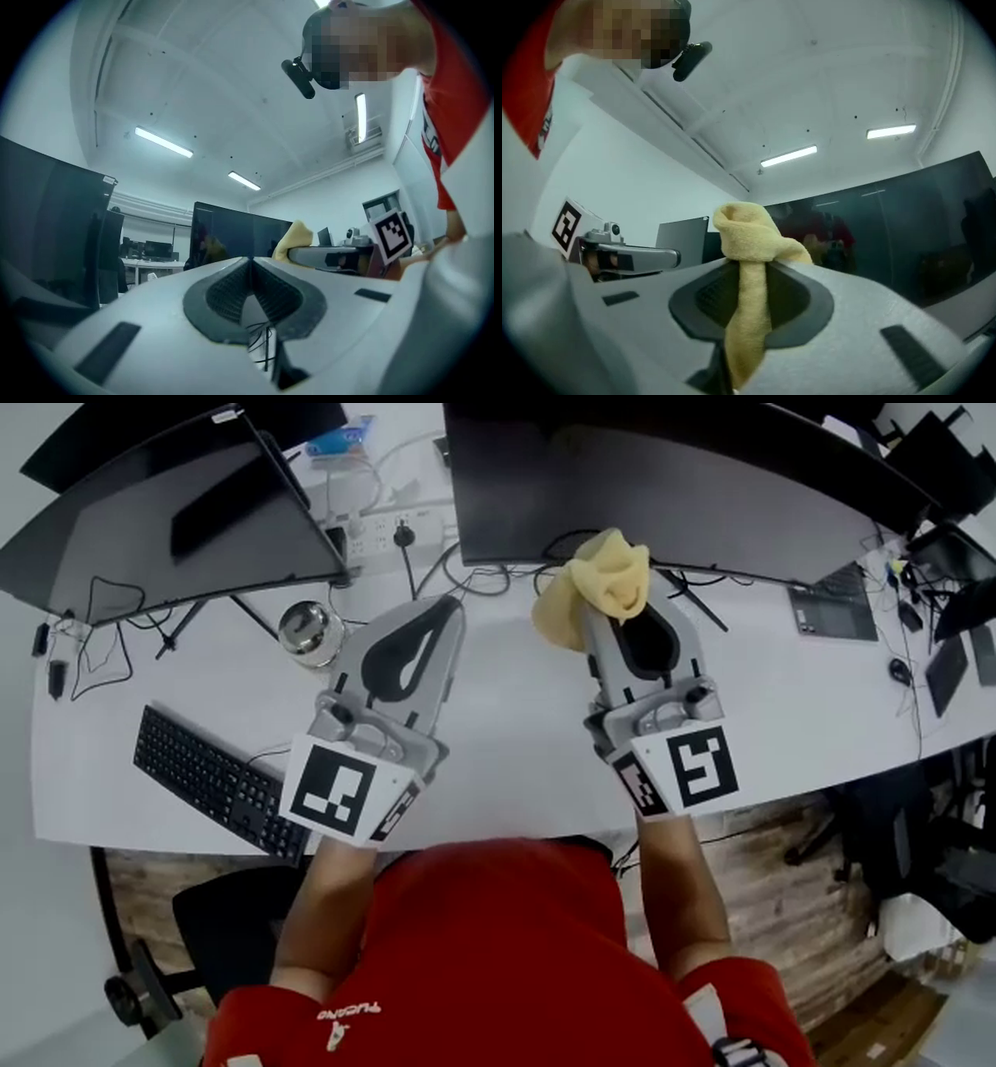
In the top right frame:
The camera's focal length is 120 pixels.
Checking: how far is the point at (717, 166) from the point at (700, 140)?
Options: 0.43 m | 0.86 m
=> 0.86 m
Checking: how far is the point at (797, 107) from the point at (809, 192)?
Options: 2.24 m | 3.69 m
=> 2.24 m
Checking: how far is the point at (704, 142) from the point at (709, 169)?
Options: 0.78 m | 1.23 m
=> 0.78 m
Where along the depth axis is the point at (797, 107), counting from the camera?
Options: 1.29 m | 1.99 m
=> 1.99 m
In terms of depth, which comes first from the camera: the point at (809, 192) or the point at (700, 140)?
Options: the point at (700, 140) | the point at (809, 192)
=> the point at (700, 140)
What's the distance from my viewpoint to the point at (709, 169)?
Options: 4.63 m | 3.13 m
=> 3.13 m
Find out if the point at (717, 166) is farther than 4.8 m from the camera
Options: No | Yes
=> No
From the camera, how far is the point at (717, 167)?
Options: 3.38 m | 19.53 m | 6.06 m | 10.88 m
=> 3.38 m
